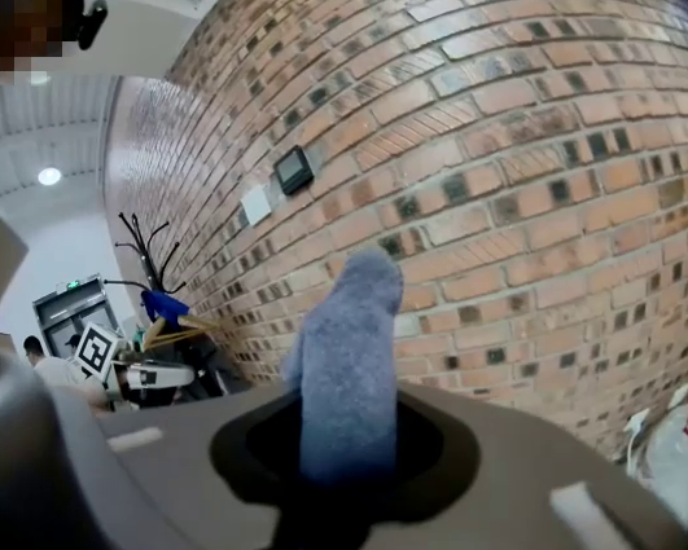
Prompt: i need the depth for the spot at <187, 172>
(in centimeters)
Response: 66.5 centimeters

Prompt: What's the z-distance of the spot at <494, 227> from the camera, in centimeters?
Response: 30.1 centimeters

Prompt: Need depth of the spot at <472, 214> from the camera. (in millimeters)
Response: 313 millimeters

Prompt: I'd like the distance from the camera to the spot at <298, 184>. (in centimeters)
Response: 44.1 centimeters

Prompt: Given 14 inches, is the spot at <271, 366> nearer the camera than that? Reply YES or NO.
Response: NO

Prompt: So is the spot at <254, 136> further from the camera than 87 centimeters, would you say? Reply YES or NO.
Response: NO

